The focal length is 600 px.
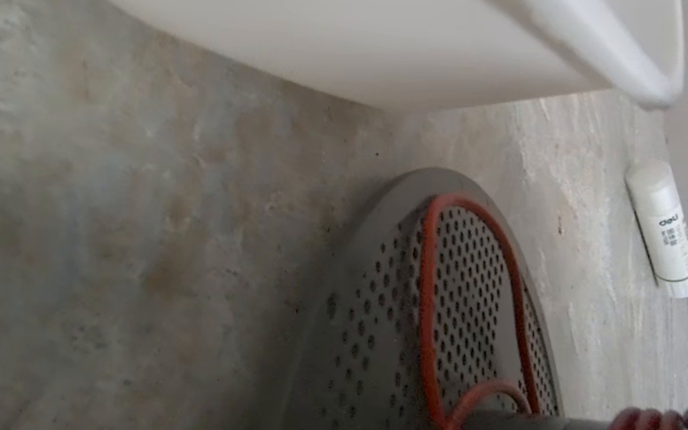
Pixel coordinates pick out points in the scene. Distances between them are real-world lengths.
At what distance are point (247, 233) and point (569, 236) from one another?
205mm

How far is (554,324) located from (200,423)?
0.184 m

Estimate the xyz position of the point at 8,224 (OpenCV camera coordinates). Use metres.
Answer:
(-0.046, 0.001, 0.077)

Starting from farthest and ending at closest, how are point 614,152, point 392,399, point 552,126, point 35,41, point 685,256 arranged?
point 685,256, point 614,152, point 552,126, point 392,399, point 35,41

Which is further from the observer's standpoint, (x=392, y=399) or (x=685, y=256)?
(x=685, y=256)

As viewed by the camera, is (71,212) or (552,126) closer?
(71,212)

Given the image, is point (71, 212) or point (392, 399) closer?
point (71, 212)

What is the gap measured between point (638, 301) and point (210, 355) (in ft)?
1.122

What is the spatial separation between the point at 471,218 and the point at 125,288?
101 mm

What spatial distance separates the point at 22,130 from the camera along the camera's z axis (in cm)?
7.9

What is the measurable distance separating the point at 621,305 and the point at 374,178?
0.246m

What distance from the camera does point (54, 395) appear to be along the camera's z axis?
0.081m

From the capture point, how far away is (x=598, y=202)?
0.327 meters

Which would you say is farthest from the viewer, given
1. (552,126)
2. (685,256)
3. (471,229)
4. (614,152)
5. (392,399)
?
(685,256)

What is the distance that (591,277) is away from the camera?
30.3cm

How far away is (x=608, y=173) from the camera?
358 millimetres

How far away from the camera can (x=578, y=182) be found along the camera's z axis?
304mm

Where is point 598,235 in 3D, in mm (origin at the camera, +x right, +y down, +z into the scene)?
(128, 9, 320)

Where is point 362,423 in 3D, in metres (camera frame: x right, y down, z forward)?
(0.003, 0.035, 0.111)

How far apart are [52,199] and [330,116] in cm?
7.1

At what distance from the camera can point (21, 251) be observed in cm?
7.8

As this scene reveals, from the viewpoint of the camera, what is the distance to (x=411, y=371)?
128mm

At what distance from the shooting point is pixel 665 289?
0.438 m
